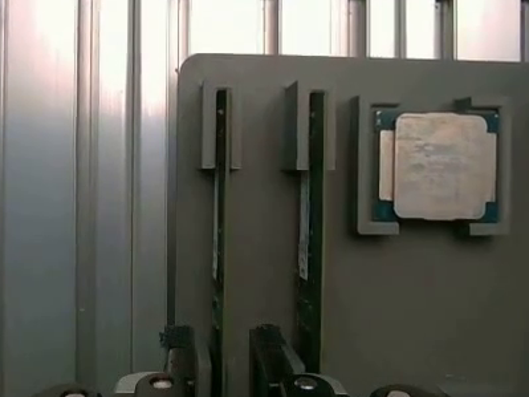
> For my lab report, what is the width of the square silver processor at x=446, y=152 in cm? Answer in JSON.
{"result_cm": 4.3}
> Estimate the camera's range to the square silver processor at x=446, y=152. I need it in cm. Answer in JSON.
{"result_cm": 21.1}
